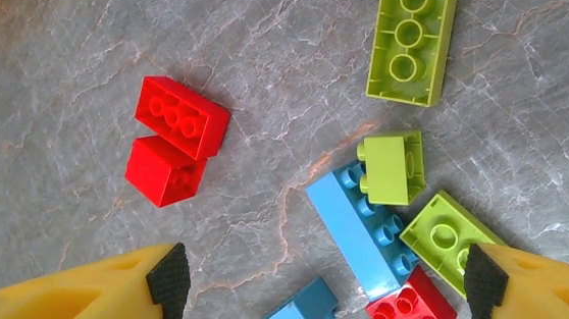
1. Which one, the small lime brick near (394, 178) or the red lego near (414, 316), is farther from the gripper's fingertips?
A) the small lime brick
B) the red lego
B) the red lego
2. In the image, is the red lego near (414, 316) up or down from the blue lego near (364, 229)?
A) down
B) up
A) down
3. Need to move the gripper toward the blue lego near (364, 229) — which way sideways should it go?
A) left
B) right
B) right
